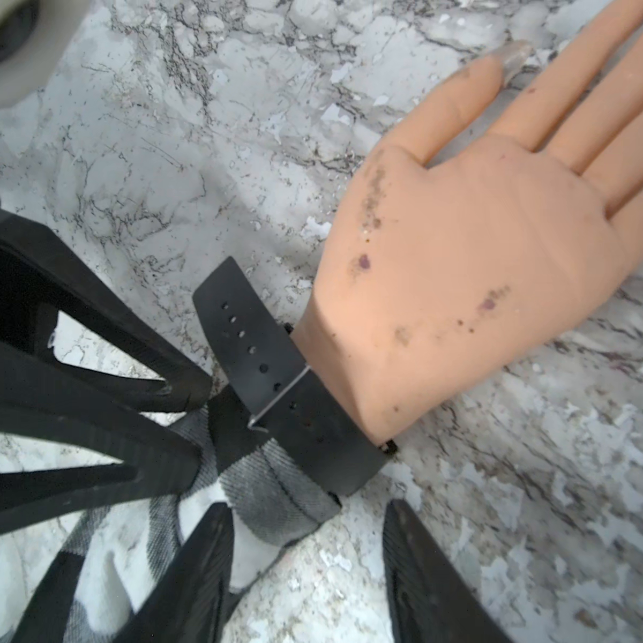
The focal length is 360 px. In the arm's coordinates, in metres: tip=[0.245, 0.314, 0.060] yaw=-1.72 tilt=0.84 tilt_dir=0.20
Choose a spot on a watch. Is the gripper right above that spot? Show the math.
Watch: pixel (299, 401)
Going straight down, the gripper lands at: (324, 510)
Error right in the image ~ 0.001 m
Error up in the image ~ 0.029 m
Image right, in the arm's axes = (cos(yaw), sin(yaw)) = (cos(-1.72), sin(-1.72)) = (-0.149, -0.989)
Image up, in the arm's axes = (-sin(yaw), cos(yaw)) = (0.989, -0.149)
Move = error right * image right + error up * image up = 0.001 * (-0.149, -0.989) + 0.029 * (0.989, -0.149) = (0.029, -0.005) m
Goal = tip + move = (0.245, 0.314) + (0.029, -0.005) = (0.274, 0.309) m
Length of the move = sqrt(0.029**2 + (-0.005)**2) = 0.029 m
Lined up (within 0.02 m)? 0.029 >= 0.02, so no
